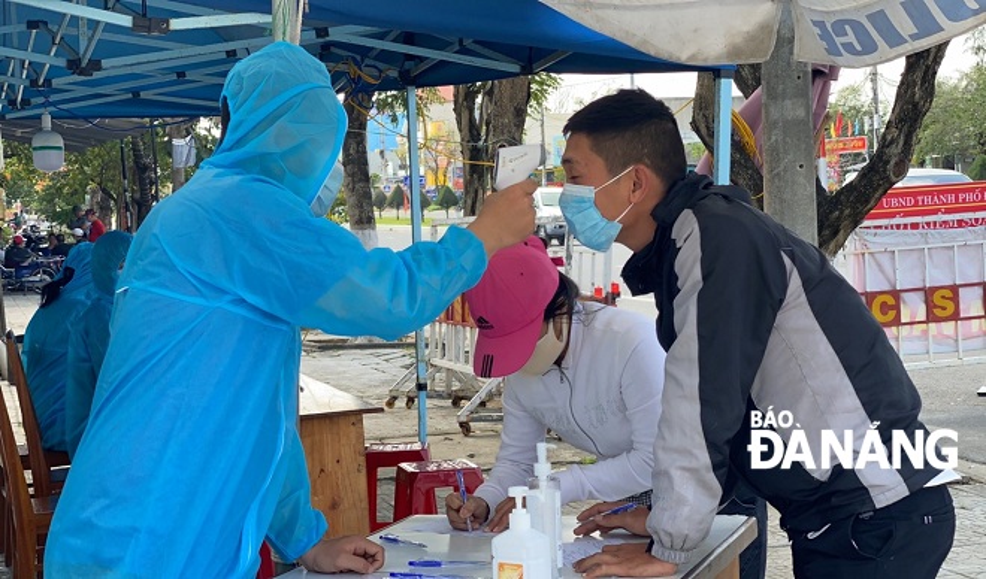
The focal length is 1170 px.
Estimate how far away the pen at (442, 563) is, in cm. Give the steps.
Edge pixels: (407, 563), (486, 563)
True span across the view ~ 17.6 cm
Apparent span = 486 - 407 = 79 px
Distance from the camera = focal length * true span / apparent span = 1170 * 17.6 / 79 = 260.7 cm
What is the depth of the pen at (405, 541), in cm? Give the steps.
Edge pixels: (379, 536), (427, 547)
True span across the view ~ 12.0 cm
Apparent span = sqrt((427 - 379)**2 + (547 - 536)**2) = 49 px
Distance from the camera = focal length * true span / apparent span = 1170 * 12.0 / 49 = 286.5 cm
